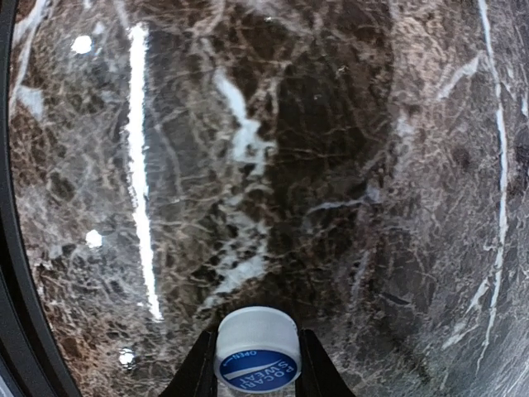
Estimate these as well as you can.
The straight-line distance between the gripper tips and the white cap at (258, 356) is 19 mm.
